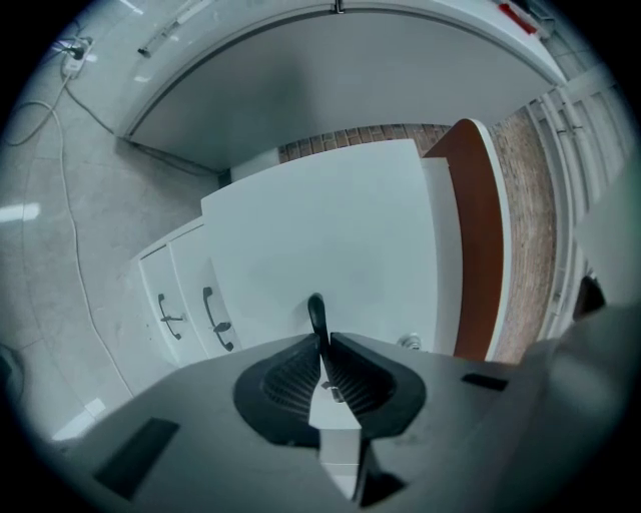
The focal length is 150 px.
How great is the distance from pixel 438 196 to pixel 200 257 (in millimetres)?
331

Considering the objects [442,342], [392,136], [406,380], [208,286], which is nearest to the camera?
[406,380]

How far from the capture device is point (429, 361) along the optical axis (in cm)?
5.2

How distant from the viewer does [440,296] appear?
157mm

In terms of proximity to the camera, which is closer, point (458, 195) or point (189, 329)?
point (458, 195)

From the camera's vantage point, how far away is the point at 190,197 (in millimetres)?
490

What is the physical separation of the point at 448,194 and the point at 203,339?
0.45m

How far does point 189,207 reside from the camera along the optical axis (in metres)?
0.49

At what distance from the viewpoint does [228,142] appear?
45.7 centimetres

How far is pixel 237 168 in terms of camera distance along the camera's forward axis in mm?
650

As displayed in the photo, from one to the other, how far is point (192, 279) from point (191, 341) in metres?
0.16

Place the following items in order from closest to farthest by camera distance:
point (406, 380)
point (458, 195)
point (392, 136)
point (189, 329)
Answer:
point (406, 380), point (458, 195), point (189, 329), point (392, 136)

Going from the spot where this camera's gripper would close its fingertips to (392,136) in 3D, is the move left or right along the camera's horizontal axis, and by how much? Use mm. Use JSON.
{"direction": "right", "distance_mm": 331}

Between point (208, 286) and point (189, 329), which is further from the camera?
point (189, 329)

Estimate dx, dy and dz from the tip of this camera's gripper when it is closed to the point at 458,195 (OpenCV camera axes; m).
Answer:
(0.146, -0.124, 0.019)

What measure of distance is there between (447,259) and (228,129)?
701 mm

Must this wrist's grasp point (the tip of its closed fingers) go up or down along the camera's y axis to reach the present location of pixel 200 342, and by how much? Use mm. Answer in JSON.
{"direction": "down", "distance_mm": 119}

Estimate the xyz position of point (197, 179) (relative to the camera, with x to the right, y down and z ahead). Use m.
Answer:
(-0.561, -0.352, 0.520)

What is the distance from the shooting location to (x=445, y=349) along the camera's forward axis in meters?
0.17

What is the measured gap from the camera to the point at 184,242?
196 mm

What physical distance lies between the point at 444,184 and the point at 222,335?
0.38 meters

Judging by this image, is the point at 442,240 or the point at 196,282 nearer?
the point at 442,240

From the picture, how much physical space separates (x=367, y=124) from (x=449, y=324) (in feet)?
2.49

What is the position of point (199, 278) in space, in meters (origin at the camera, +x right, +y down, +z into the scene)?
(-0.197, 0.033, 0.202)

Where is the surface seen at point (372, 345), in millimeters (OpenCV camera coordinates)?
(30, 52, 80)

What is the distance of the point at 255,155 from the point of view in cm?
61.7

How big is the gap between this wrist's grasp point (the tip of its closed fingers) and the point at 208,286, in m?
0.21
